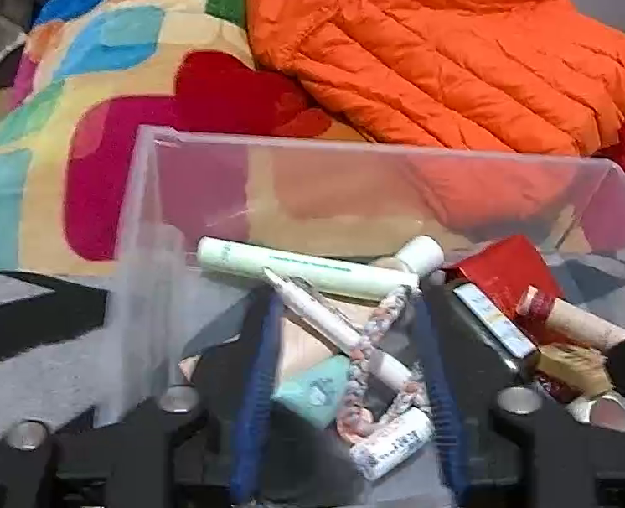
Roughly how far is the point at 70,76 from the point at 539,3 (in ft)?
1.963

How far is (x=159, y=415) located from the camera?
7.9 centimetres

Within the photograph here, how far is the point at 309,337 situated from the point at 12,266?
25.3 centimetres

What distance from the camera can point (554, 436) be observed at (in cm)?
6.9

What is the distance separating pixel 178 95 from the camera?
0.437 meters

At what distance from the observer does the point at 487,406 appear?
80 millimetres

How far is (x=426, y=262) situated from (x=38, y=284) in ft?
0.662

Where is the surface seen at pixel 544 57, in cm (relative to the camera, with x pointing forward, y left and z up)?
(49.0, -25.3, 20.9)

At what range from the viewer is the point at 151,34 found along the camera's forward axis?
0.520 m

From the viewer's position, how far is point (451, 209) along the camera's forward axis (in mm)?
263

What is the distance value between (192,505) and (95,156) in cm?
36.4

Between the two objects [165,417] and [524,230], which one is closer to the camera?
[165,417]

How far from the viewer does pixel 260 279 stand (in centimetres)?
24.7

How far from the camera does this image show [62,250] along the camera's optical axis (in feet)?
1.139

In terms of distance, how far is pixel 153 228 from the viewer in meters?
0.215

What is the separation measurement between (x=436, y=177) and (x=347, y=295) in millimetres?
72

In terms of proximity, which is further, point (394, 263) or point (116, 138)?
point (116, 138)

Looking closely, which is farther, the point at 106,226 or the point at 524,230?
the point at 106,226

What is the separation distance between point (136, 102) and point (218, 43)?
6.33 inches

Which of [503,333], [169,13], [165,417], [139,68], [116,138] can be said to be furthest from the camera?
[169,13]

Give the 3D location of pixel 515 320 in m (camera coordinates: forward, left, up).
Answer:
(0.238, -0.099, -0.035)

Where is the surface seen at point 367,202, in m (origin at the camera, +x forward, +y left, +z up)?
(0.250, -0.027, 0.025)

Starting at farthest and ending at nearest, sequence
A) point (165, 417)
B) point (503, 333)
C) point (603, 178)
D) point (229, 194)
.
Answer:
point (603, 178) > point (229, 194) > point (503, 333) > point (165, 417)
